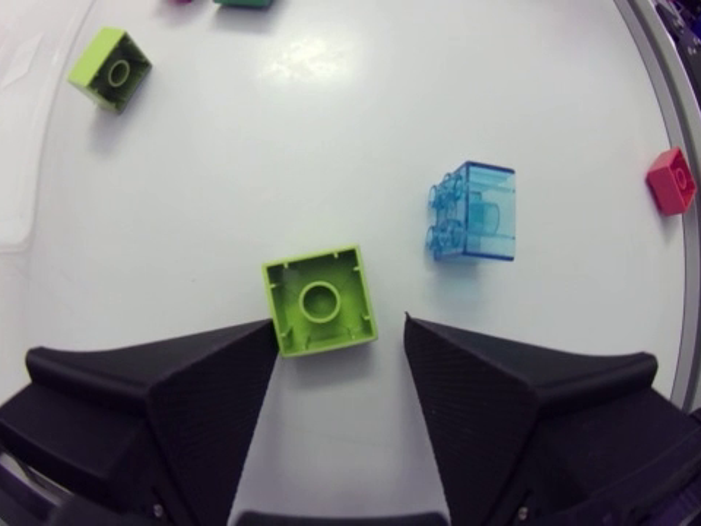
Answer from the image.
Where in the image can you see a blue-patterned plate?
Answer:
No blue-patterned plate in view, so I can't say.
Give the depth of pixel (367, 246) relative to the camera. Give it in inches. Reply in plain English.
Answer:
From the viewpoint of this photo, pixel (367, 246) is 5.0 in away.
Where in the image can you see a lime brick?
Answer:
(319, 298)
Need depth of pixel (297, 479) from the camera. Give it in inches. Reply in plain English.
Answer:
Relative to the camera, pixel (297, 479) sits at a depth of 4.8 in.
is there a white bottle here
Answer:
No
